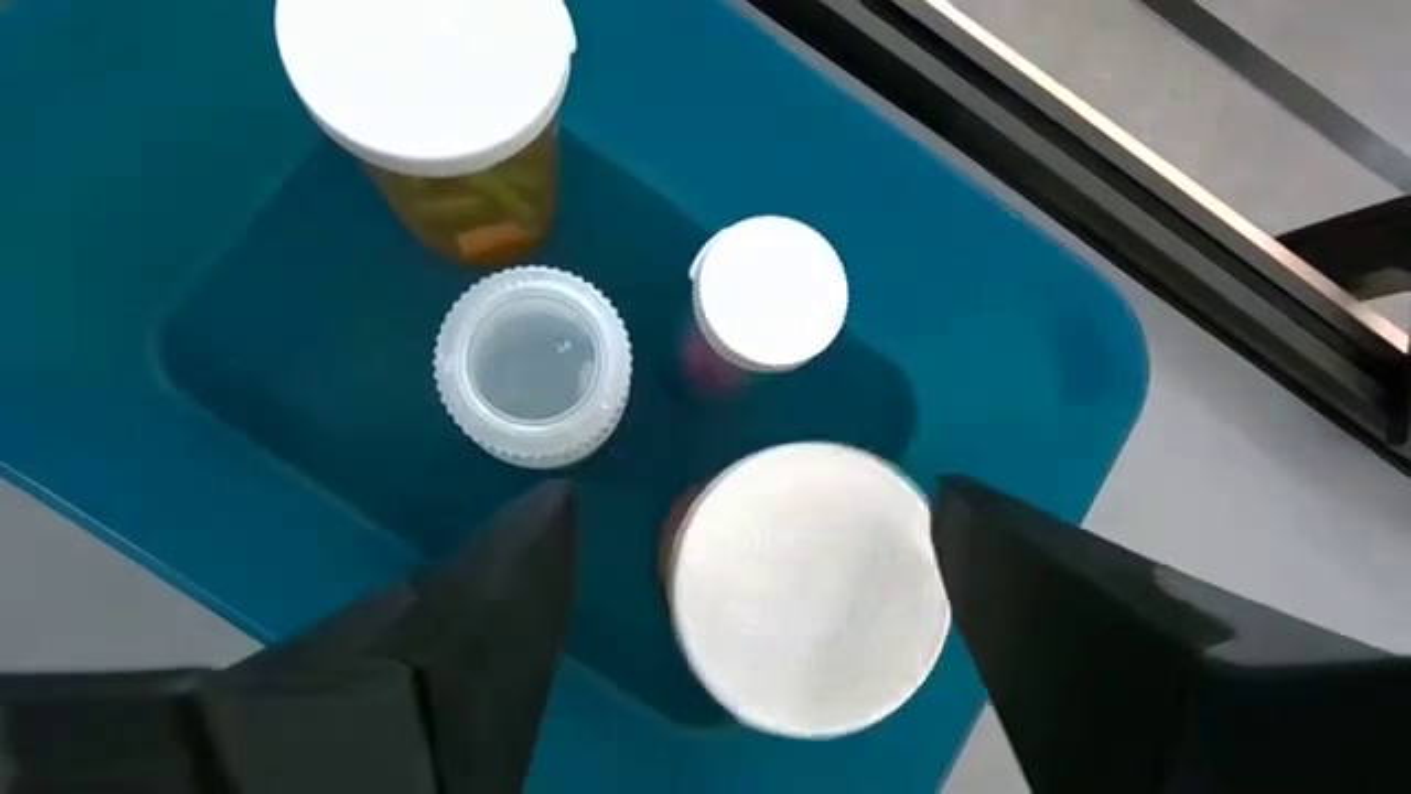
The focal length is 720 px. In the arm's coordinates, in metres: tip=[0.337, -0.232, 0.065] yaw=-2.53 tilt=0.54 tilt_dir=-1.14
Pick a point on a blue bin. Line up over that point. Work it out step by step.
Blue bin: pixel (1037, 378)
Spot straight below the gripper: (762, 513)
Error right in the picture ≈ 0.059 m
Error up in the picture ≈ 0.026 m
Picture right, in the arm's axes = (cos(yaw), sin(yaw)) = (cos(-2.53), sin(-2.53)) = (-0.819, -0.574)
Picture up, in the arm's axes = (-sin(yaw), cos(yaw)) = (0.574, -0.819)
Move = error right · picture right + error up · picture up = 0.059 · (-0.819, -0.574) + 0.026 · (0.574, -0.819) = (-0.033, -0.055) m
Goal = tip + move = (0.337, -0.232) + (-0.033, -0.055) = (0.304, -0.287) m
Distance to move = √((-0.033)² + (-0.055)²) = 0.064 m
Lined up before moving (within 0.02 m)? 0.064 ≥ 0.02, so no
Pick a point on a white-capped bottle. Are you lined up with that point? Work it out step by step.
White-capped bottle: pixel (805, 585)
Spot straight below the gripper: (762, 513)
Error right in the picture ≈ 0.006 m
Error up in the picture ≈ -0.012 m
Picture right, in the arm's axes = (cos(yaw), sin(yaw)) = (cos(-2.53), sin(-2.53)) = (-0.819, -0.574)
Picture up, in the arm's axes = (-sin(yaw), cos(yaw)) = (0.574, -0.819)
Move = error right · picture right + error up · picture up = 0.006 · (-0.819, -0.574) + (-0.012) · (0.574, -0.819) = (-0.012, 0.006) m
Goal = tip + move = (0.337, -0.232) + (-0.012, 0.006) = (0.325, -0.226) m
Distance to move = √((-0.012)² + 0.006²) = 0.013 m
Lined up (within 0.02 m)? 0.013 < 0.02, so yes
